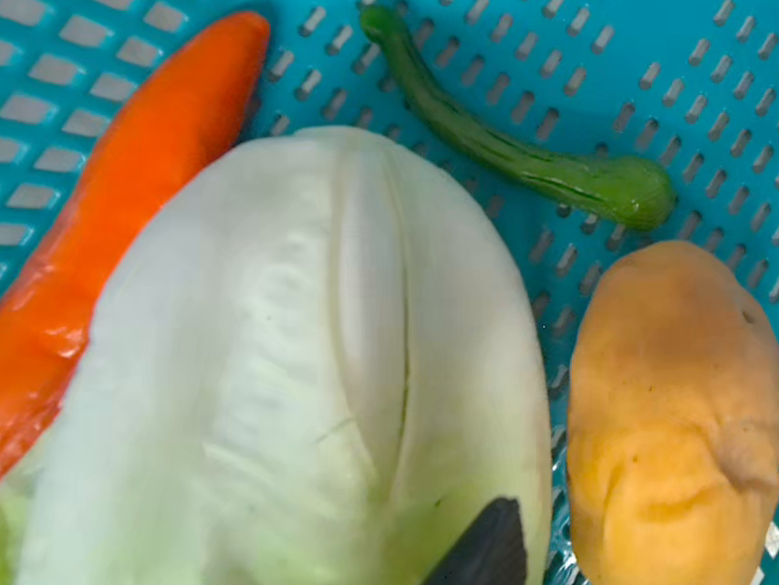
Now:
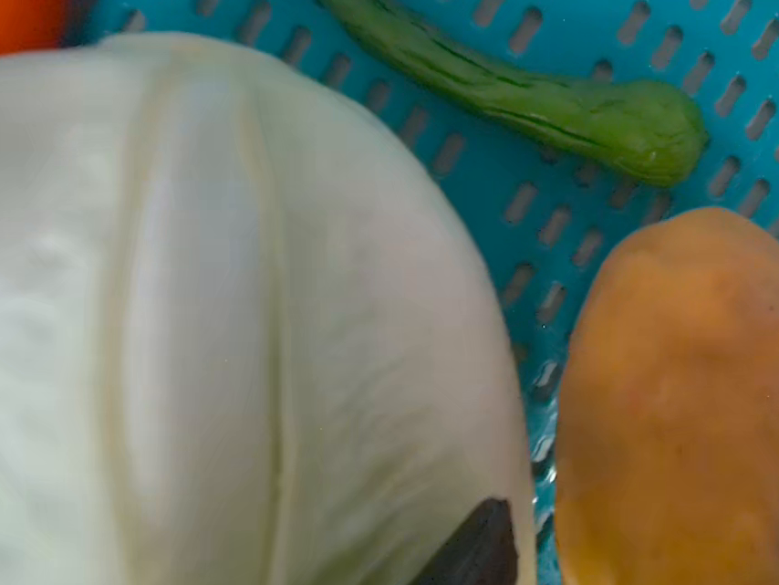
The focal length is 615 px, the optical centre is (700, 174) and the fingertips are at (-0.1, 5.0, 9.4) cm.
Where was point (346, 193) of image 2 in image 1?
[440, 222]
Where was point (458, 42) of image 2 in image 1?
[503, 132]
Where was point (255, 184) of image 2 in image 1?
[395, 211]
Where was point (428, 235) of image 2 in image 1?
[486, 252]
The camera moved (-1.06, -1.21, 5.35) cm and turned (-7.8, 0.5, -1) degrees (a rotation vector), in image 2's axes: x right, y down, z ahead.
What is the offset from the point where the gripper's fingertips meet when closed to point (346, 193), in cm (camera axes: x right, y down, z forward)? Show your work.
Same point in image 1: (440, 222)
Lens distortion: small
With the camera's turn undone = (440, 222) rotated by (7.8, -0.5, 1) degrees = (434, 134)
Shift in x = 434 - 346 = 88 px
Pixels from centre = 434 - 700 = -266 px
Depth = (focal length × move right - pixels from centre × move ahead) / shift = (615 × (-1.06) - (-266) × 5.35) / 88 = (-651.9 - (-1423.1)) / 88 = 771.2 / 88 = 8.8 cm
Right of the camera = (x - centre x) × depth / focal length = (346 - 700) × 8.8 / 615 = -5.1 cm
Down from the camera = (y - centre y) × depth / focal length = (193 - 174) × 8.8 / 615 = 0.3 cm
From the fingertips = (right, down, depth) - fingertips = (-5.1, 0.3, 8.8) - (-0.1, 5.0, 9.4) = (-5.0, -4.7, -0.6) cm
Is that point where the fingertips would close? no
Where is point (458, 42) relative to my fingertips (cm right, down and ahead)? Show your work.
Same point in image 1: (503, 132)
Lens distortion: small
With the camera's turn undone = (503, 132) rotated by (7.8, -0.5, 1) degrees = (495, 43)
Shift in x = 495 - 458 = 37 px
Pixels from centre = 495 - 700 = -205 px
Depth = (focal length × move right - pixels from centre × move ahead) / shift = (615 × (-1.06) - (-205) × 5.35) / 37 = (-651.9 - (-1096.75)) / 37 = 444.85 / 37 = 12.0 cm
Right of the camera ≈ -4.7 cm
Down from the camera ≈ -2.4 cm
From the fingertips = (right, down, depth) - fingertips = (-4.7, -2.4, 12.0) - (-0.1, 5.0, 9.4) = (-4.6, -7.4, 2.6) cm
Is that point where the fingertips would close? no
